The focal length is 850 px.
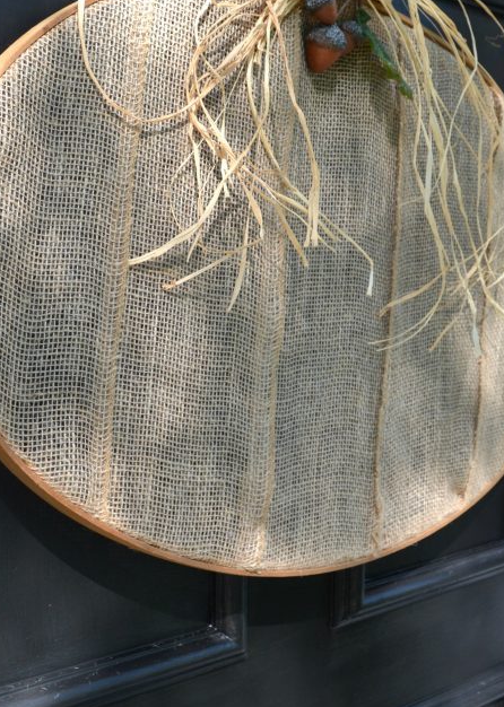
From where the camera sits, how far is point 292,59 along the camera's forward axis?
0.60 m

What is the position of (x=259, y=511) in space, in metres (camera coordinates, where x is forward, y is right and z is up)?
(0.63, 0.01, -0.11)

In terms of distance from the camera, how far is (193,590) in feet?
2.30

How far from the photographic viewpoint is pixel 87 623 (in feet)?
2.11

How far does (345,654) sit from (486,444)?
233 millimetres

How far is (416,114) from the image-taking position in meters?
0.67

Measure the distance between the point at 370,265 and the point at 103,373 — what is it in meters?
0.23

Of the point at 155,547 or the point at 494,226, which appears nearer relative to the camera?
the point at 155,547

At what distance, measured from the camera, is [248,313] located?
0.61 metres

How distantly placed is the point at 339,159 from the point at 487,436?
0.30 m

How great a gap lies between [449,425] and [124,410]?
314 millimetres

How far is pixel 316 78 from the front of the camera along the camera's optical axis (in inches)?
24.3

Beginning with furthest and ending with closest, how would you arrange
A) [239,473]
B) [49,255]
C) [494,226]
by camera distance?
[494,226], [239,473], [49,255]

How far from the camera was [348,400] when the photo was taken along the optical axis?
0.67 m

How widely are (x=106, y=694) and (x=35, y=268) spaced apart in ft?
1.08

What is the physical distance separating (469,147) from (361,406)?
0.24 metres

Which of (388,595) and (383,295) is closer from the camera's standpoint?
(383,295)

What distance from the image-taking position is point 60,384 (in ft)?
1.76

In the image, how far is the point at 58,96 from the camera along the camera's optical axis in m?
0.51

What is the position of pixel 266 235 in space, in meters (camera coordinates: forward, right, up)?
(0.60, 0.01, 0.08)

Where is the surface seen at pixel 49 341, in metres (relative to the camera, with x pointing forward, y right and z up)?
(0.53, -0.13, 0.01)

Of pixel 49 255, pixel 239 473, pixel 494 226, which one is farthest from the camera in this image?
pixel 494 226
